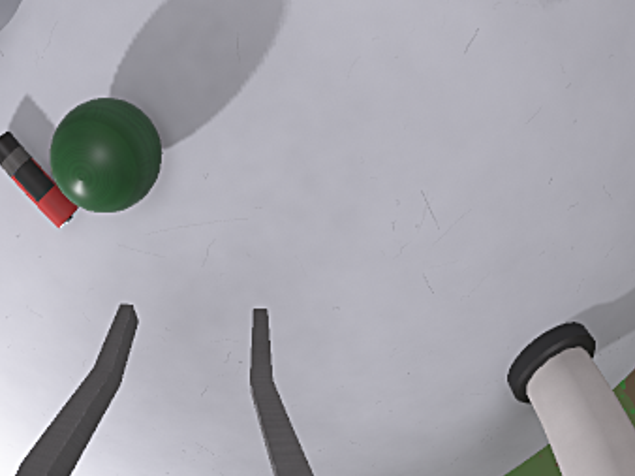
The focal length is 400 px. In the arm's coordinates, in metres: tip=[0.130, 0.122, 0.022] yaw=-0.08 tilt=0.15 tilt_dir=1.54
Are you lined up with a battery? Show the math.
Battery: pixel (32, 179)
Going straight down, the gripper lands at: (221, 208)
Gap right in the image: about -0.109 m
Gap up in the image: about 0.025 m
Image right, in the arm's axes = (cos(yaw), sin(yaw)) = (cos(-0.08), sin(-0.08)) = (0.997, -0.080)
Image up, in the arm's axes = (-sin(yaw), cos(yaw)) = (0.080, 0.997)
Move = gap right * image right + gap up * image up = -0.109 * (0.997, -0.080) + 0.025 * (0.080, 0.997) = (-0.107, 0.034) m
Target = tip + move = (0.130, 0.122) + (-0.107, 0.034) = (0.023, 0.156) m
Distance to move = sqrt((-0.107)^2 + 0.034^2) = 0.112 m
Lined up (within 0.02 m)? 0.112 >= 0.02, so no
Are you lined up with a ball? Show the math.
Ball: pixel (106, 155)
Going straight down, the gripper lands at: (221, 208)
Gap right in the image: about -0.040 m
Gap up in the image: about 0.051 m
Image right, in the arm's axes = (cos(yaw), sin(yaw)) = (cos(-0.08), sin(-0.08)) = (0.997, -0.080)
Image up, in the arm's axes = (-sin(yaw), cos(yaw)) = (0.080, 0.997)
Move = gap right * image right + gap up * image up = -0.040 * (0.997, -0.080) + 0.051 * (0.080, 0.997) = (-0.036, 0.054) m
Target = tip + move = (0.130, 0.122) + (-0.036, 0.054) = (0.094, 0.176) m
Distance to move = sqrt((-0.036)^2 + 0.054^2) = 0.065 m
Lined up (within 0.02 m)? 0.065 >= 0.02, so no
